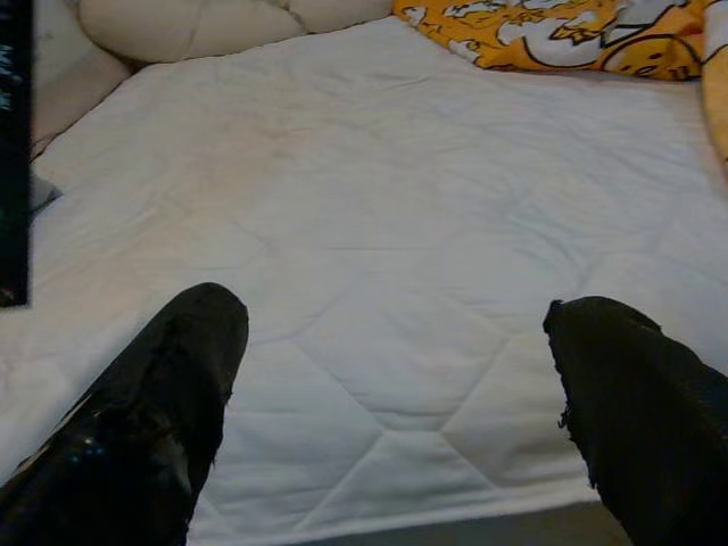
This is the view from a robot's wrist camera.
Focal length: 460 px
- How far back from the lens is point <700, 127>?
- 49.0 cm
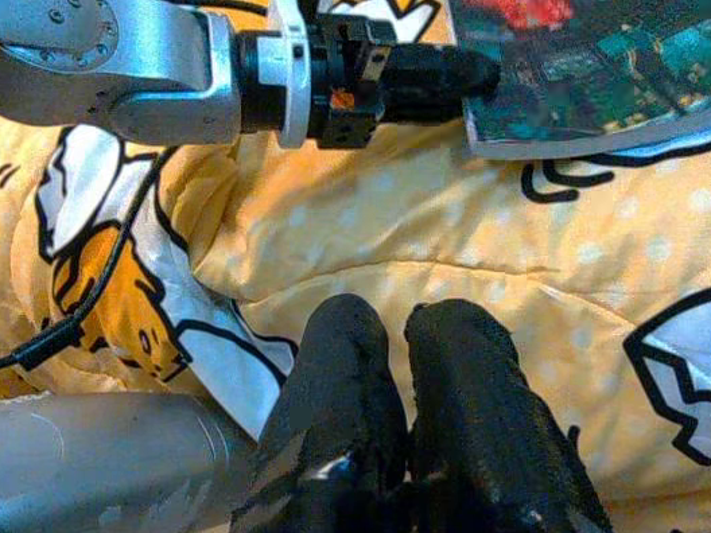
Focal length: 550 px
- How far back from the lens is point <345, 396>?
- 6.8 cm
